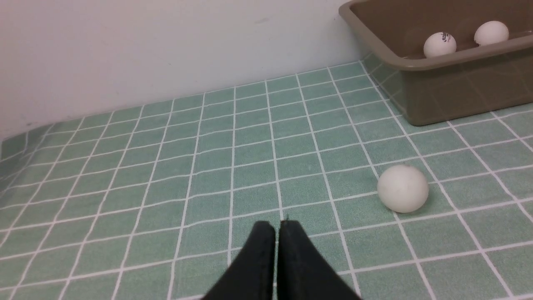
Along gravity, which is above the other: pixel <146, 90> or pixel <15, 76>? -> It's pixel <15, 76>.
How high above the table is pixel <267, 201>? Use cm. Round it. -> Its height is 0 cm.
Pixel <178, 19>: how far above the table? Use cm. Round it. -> Its height is 11 cm.
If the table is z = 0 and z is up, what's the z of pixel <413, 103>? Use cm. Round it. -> It's 3 cm up.
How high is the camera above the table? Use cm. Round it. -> It's 25 cm up.
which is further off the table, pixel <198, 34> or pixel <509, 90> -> Pixel <198, 34> is higher.
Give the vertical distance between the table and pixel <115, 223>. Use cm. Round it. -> It's 0 cm up.
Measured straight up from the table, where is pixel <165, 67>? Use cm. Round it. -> It's 5 cm up.
